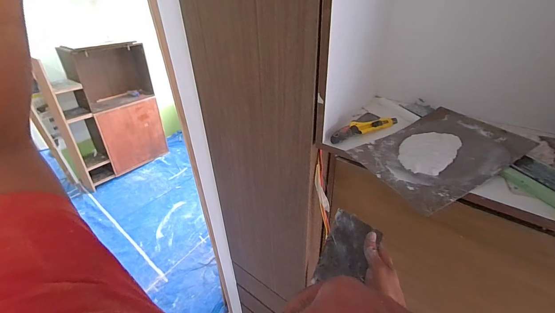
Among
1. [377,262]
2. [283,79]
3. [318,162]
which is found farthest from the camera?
[318,162]

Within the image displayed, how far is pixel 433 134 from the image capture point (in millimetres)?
683

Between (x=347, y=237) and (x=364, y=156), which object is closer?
(x=347, y=237)

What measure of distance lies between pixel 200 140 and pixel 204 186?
0.873 ft

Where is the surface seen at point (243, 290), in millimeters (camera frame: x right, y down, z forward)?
(-194, 775, 1583)

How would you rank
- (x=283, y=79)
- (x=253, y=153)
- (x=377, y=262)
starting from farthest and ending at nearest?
(x=253, y=153)
(x=283, y=79)
(x=377, y=262)

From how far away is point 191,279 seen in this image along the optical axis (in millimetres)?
2303

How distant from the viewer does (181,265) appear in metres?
2.43

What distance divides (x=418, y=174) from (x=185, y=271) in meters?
2.29

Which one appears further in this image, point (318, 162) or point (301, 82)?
point (318, 162)

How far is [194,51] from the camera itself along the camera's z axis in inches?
34.29

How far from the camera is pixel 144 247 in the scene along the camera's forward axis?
2.58 m

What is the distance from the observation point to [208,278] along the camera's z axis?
231.9cm

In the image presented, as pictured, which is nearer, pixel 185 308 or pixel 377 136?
pixel 377 136

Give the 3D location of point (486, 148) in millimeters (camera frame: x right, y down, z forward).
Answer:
(472, -19, 620)

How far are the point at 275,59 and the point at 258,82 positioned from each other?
95 millimetres

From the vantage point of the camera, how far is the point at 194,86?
3.110ft

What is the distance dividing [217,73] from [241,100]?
0.11 metres

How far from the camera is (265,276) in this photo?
1.33 metres

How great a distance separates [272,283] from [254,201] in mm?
506

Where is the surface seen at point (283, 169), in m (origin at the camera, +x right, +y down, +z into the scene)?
(0.020, 0.041, 0.862)

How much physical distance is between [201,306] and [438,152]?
207.4cm

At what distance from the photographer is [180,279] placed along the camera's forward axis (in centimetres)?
229.3
